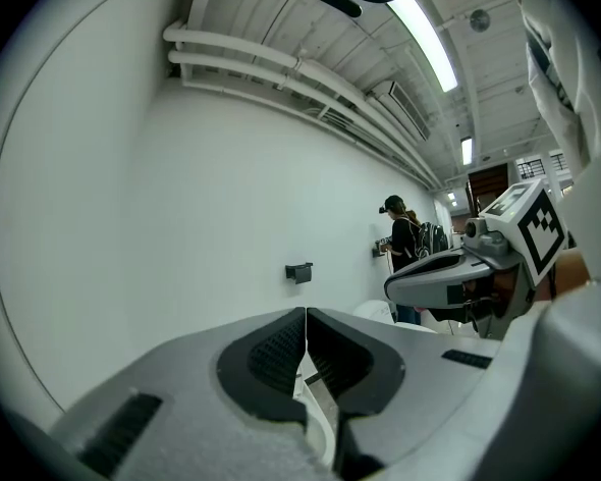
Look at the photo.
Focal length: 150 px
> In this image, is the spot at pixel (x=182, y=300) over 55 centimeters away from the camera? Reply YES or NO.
YES
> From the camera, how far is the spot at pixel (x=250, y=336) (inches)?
Approximately 2.8 inches
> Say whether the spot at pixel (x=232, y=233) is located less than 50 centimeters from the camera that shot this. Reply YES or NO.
NO
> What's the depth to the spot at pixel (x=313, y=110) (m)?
Approximately 1.312 meters
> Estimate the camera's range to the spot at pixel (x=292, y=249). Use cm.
Approximately 116.5 centimeters
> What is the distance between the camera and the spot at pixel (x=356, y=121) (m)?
Approximately 1.383 meters
